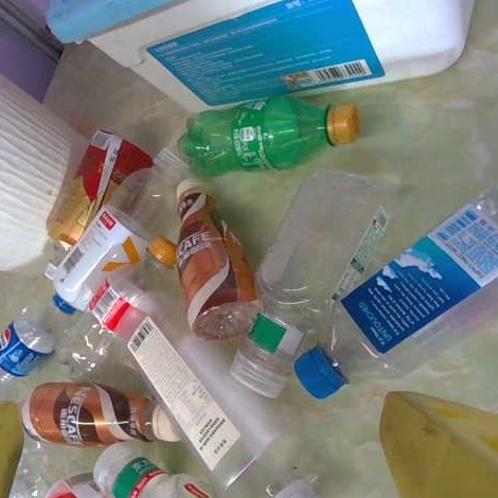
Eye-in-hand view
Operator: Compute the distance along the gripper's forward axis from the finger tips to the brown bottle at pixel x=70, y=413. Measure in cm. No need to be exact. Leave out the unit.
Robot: 20
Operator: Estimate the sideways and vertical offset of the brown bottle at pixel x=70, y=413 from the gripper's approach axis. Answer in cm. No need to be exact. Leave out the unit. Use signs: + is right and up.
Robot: [-11, -21]
